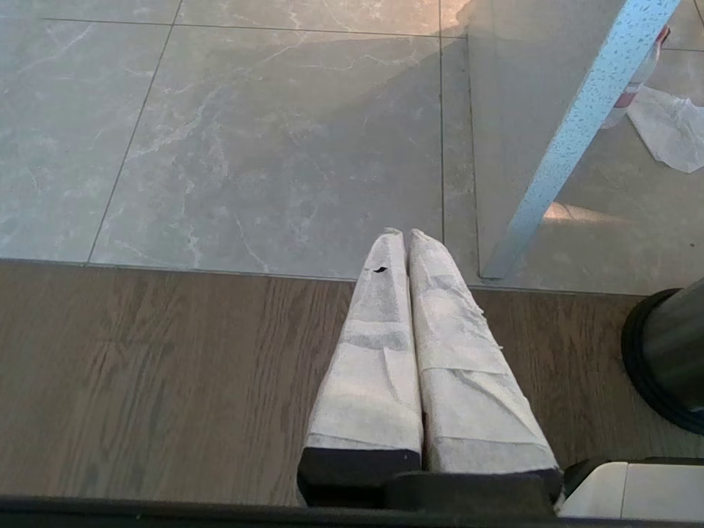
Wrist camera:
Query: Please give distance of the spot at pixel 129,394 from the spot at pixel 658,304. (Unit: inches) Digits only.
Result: 32.7
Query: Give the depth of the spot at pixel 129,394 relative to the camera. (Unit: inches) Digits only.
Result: 28.1
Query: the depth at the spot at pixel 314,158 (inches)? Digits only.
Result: 36.2
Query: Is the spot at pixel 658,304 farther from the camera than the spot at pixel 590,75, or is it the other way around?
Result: spot at pixel 658,304
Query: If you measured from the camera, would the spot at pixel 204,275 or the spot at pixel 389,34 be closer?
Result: spot at pixel 204,275
